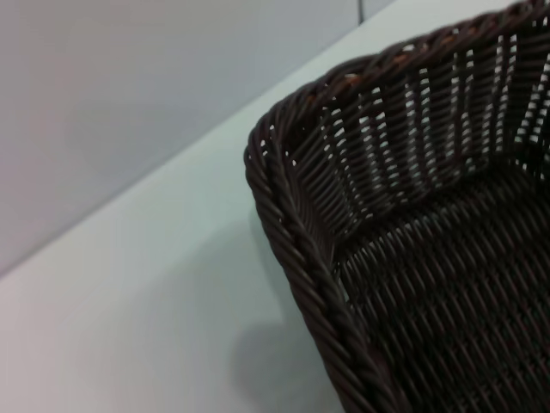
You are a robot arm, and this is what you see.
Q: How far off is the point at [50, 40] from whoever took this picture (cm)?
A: 36.4
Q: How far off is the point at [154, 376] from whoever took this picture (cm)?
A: 41.6
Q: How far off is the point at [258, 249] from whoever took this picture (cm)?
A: 45.6
